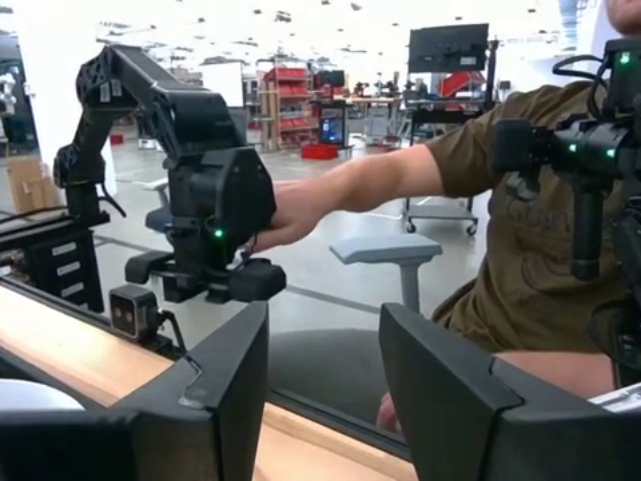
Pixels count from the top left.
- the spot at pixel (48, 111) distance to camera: 3341 millimetres
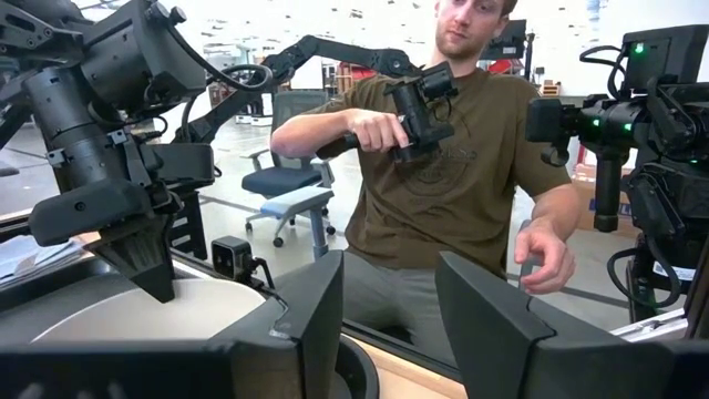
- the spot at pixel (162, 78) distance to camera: 265 millimetres
